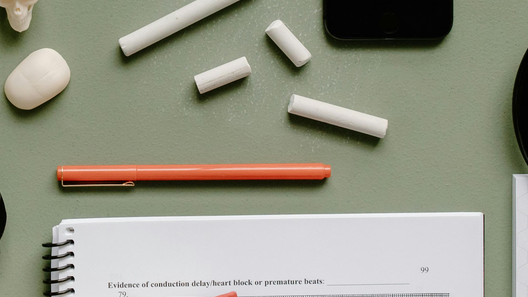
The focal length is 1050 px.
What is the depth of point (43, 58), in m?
0.542
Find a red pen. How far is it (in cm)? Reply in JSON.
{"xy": [188, 172], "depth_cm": 54.8}
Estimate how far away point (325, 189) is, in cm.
55.5
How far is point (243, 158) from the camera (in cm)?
55.5
